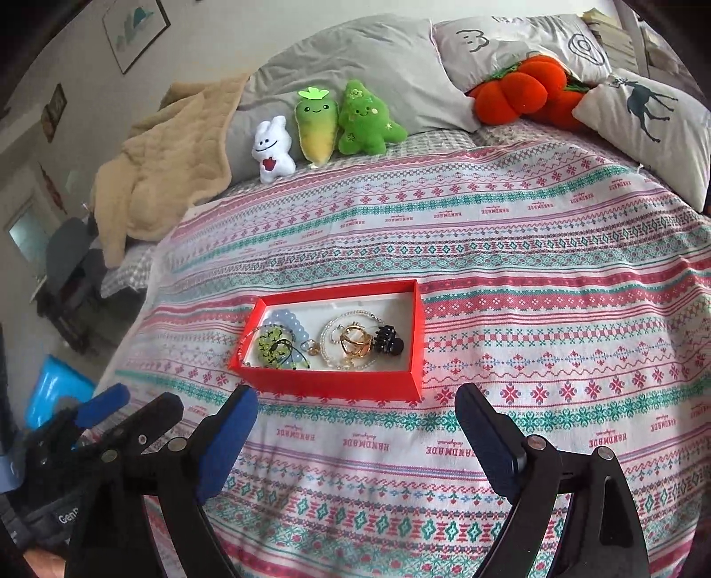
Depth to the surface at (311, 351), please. Approx. 9.9 inches
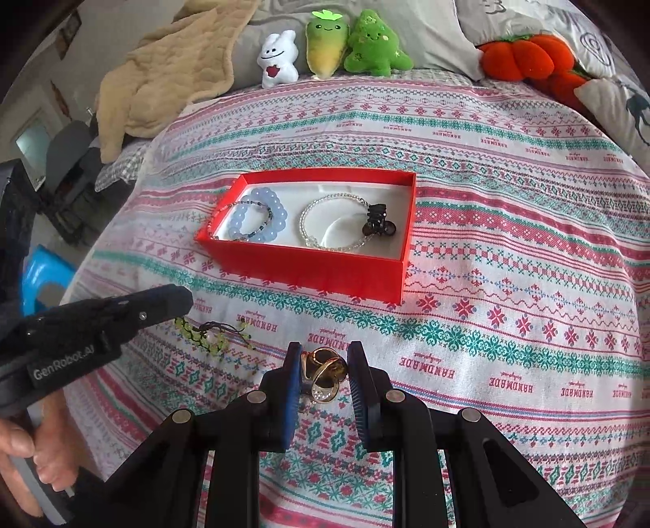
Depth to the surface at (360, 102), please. Approx. 12.4 inches
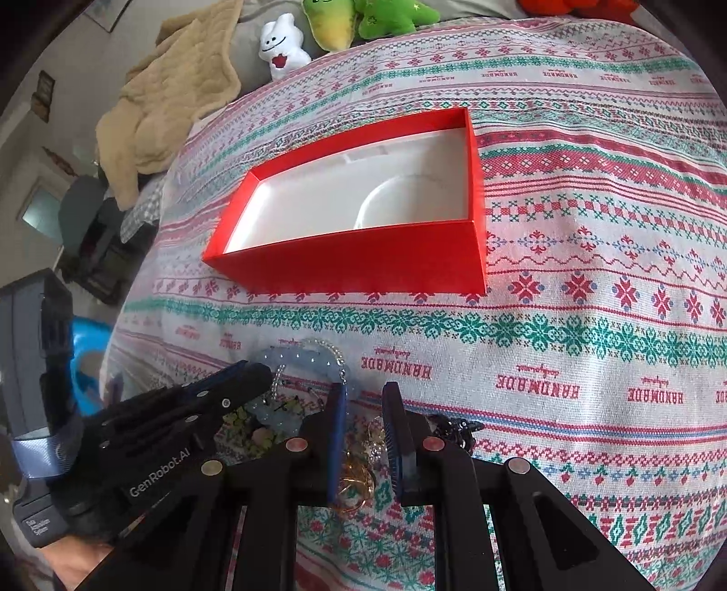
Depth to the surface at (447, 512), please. Approx. 2.1 inches
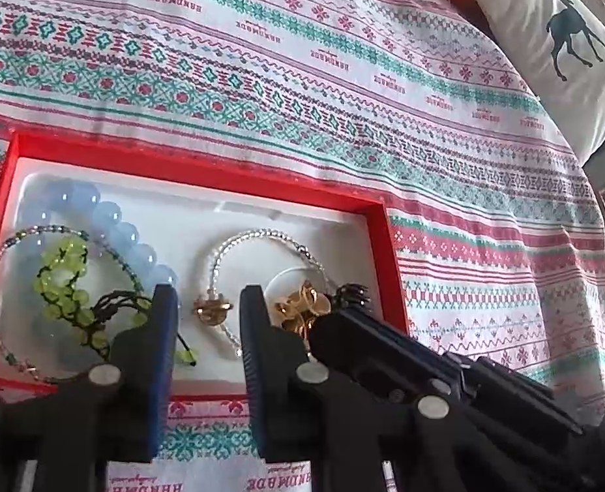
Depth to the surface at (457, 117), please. Approx. 15.7 inches
